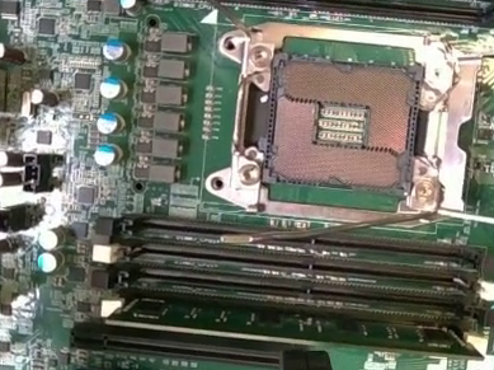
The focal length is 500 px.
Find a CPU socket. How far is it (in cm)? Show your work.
Position in the image: (321, 122)
Edge pixels: (236, 115), (457, 135)
Apparent span = √((457 - 236)² + (135 - 115)²) = 222 px
Real span ≈ 8.5 cm
Distance = focal length × real span / apparent span = 500 × 8.5 / 222 = 19.1 cm
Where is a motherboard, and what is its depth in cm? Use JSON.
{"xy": [442, 75], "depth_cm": 19.6}
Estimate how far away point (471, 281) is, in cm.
19.3
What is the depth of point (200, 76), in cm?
20.1
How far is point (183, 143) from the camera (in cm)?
20.3
